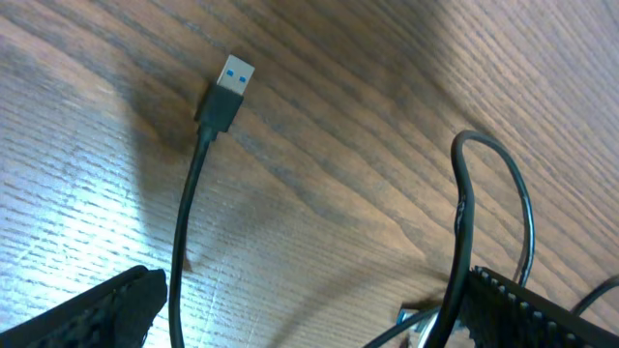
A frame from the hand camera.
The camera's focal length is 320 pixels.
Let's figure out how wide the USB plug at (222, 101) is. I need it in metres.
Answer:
Approximately 0.014 metres
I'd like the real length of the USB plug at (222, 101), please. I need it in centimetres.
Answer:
Approximately 3.3 centimetres
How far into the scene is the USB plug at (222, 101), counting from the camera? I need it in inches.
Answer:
Approximately 5.0 inches
